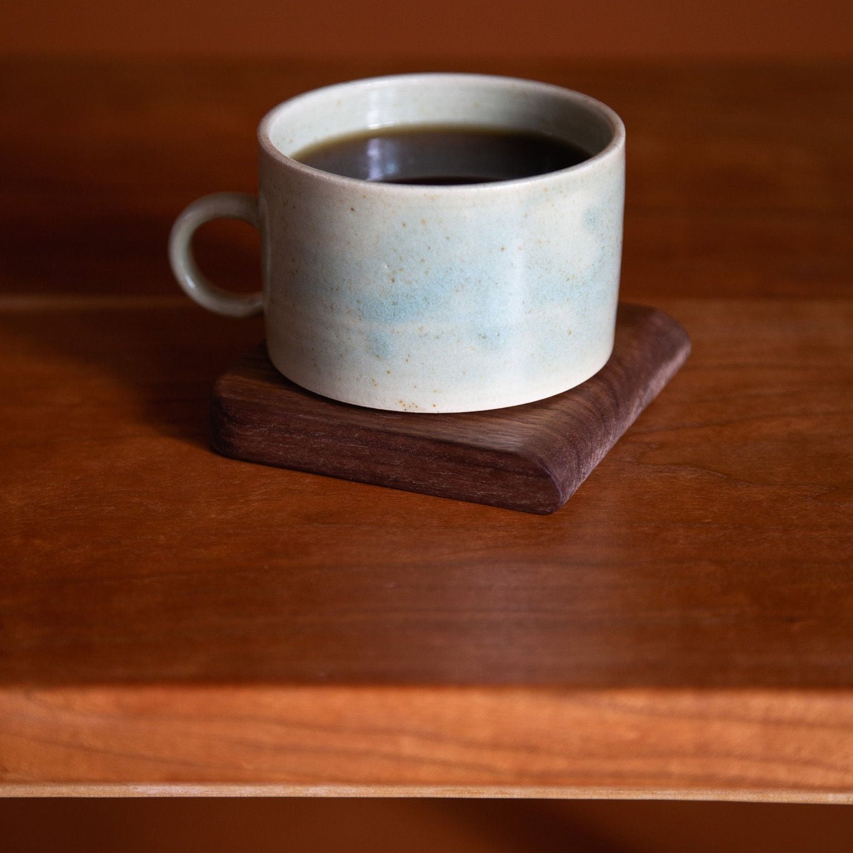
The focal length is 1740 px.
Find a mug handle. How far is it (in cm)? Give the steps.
Position in the image: (188, 260)
Edge pixels: (207, 195), (216, 313)
Size in the image = √((216 - 207)² + (313 - 195)²) = 118 px
Physical size ≈ 3.1 cm
Depth = focal length × physical size / size in the image = 1740 × 3.1 / 118 = 45.7 cm
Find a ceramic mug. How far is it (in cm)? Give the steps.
Position in the image: (429, 251)
Edge pixels: (170, 255), (620, 245)
Size in the image = √((620 - 170)² + (255 - 245)²) = 450 px
Physical size ≈ 10.7 cm
Depth = focal length × physical size / size in the image = 1740 × 10.7 / 450 = 41.4 cm
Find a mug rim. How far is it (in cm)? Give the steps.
Position in the image: (442, 189)
Edge pixels: (258, 138), (624, 130)
Size in the image = √((624 - 258)² + (138 - 130)²) = 366 px
Physical size ≈ 8.8 cm
Depth = focal length × physical size / size in the image = 1740 × 8.8 / 366 = 41.8 cm
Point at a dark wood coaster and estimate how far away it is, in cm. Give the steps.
Position in the image: (453, 443)
Edge pixels: (214, 446), (678, 368)
Size in the image = √((678 - 214)² + (446 - 368)²) = 471 px
Physical size ≈ 11.4 cm
Depth = focal length × physical size / size in the image = 1740 × 11.4 / 471 = 42.1 cm
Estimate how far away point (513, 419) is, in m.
0.418
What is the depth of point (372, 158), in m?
0.453
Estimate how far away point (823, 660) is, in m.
0.366
